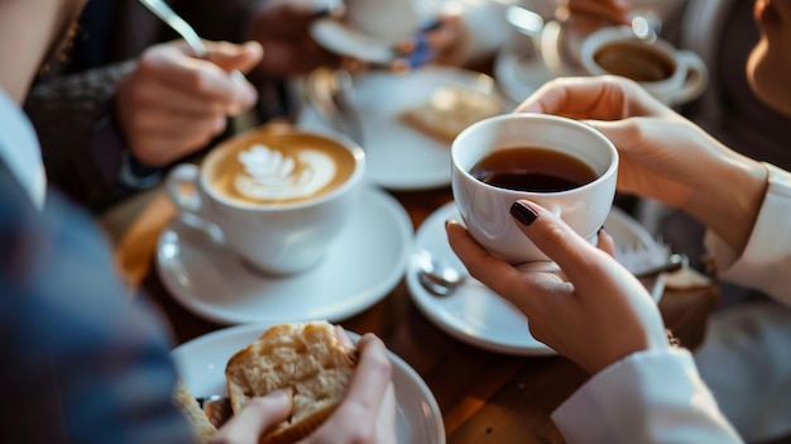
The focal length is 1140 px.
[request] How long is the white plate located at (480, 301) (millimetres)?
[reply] Somewhere around 150mm.
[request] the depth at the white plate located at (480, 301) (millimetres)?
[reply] The white plate located at (480, 301) sits about 711mm away.
